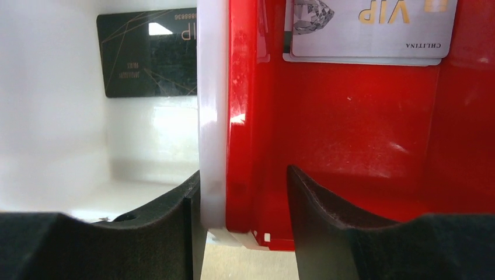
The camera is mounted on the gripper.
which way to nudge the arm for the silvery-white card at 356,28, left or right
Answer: In the photo, the silvery-white card at 356,28 is found to the right of the gripper.
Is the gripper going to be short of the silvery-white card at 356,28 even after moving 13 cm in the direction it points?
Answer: Nope
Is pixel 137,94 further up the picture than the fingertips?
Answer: Yep.
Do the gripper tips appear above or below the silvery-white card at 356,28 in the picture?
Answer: In the picture, the gripper tips are below the silvery-white card at 356,28.
